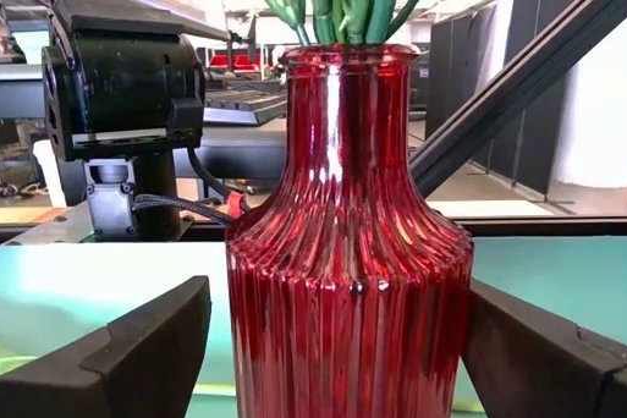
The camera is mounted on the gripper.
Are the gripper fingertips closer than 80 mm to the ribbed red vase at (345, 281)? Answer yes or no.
Yes.

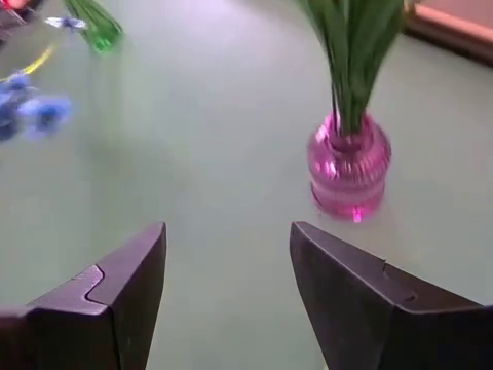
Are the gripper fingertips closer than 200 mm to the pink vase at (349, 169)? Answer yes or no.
Yes.

